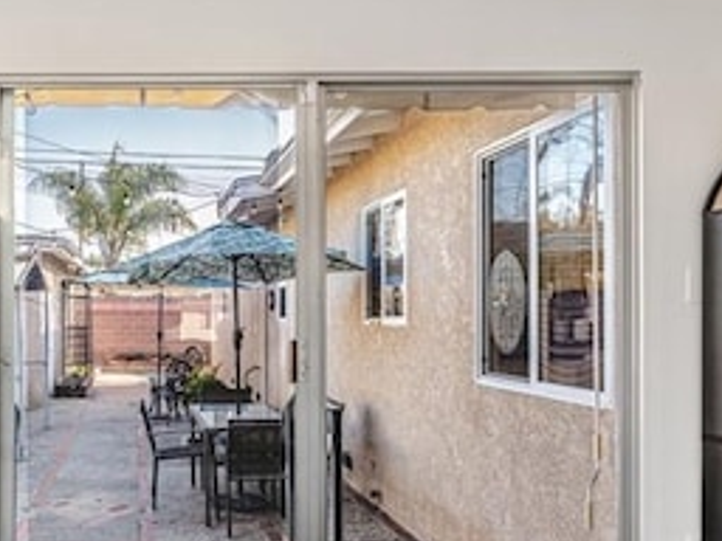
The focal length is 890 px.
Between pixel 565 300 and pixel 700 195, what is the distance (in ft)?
2.04

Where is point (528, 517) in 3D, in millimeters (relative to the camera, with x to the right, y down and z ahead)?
(649, 1015, 3859)

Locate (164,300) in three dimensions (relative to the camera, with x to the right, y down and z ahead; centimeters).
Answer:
(-80, 12, 354)

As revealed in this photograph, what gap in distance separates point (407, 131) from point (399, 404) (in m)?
1.11

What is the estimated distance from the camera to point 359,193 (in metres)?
3.71

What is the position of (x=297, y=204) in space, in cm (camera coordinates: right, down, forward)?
(-27, -26, 358)

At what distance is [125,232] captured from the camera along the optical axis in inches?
137

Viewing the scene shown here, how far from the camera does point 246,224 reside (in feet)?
11.8

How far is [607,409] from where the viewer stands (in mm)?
3855

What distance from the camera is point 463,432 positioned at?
152 inches

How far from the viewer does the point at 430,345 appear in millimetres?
3845

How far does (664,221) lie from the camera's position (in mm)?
3825

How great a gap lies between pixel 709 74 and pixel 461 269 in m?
1.17

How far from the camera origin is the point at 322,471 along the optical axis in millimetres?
3552

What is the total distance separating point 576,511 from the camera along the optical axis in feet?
12.6

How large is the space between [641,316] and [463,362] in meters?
0.68

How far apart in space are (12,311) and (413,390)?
167cm

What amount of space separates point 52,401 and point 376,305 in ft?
4.52
